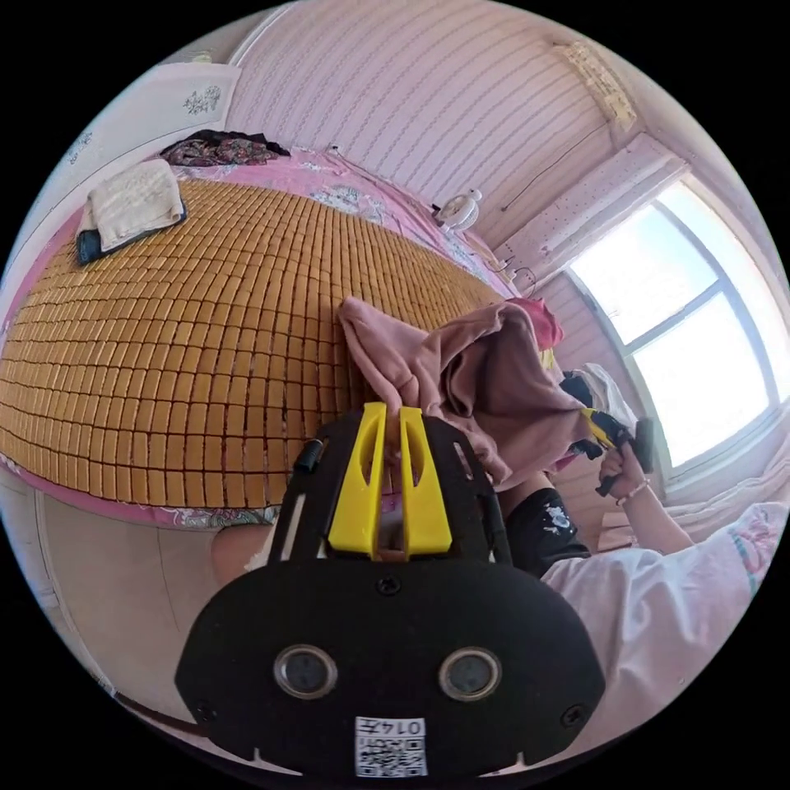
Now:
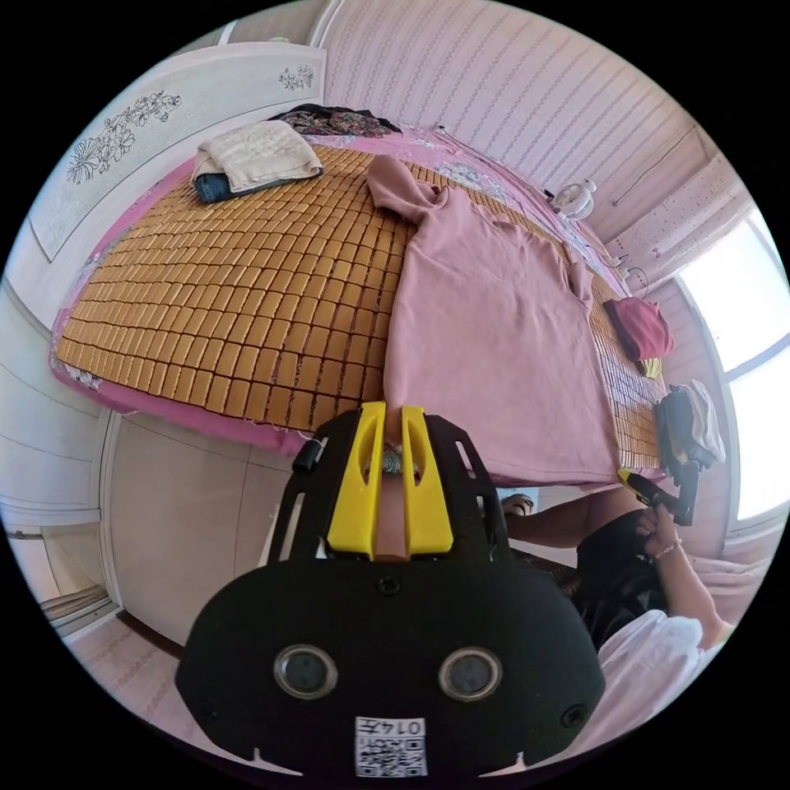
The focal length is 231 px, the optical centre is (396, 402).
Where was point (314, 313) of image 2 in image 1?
[159, 387]
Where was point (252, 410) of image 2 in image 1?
[122, 492]
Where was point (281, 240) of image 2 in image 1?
[135, 306]
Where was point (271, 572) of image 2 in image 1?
on the gripper
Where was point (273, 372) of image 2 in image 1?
[132, 453]
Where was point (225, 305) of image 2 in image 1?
[90, 388]
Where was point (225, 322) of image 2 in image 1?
[91, 406]
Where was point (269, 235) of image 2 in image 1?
[126, 302]
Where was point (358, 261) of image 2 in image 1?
[201, 319]
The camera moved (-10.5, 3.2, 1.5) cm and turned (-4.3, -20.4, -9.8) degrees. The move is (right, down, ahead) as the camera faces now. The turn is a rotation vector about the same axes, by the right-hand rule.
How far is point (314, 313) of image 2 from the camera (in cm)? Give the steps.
Match in image 1: (159, 387)
Lens distortion: too large to triangulate
Depth ≈ 28.5 cm
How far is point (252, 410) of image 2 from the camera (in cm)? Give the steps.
Match in image 1: (122, 492)
Lens distortion: too large to triangulate
Depth ≈ 23.5 cm
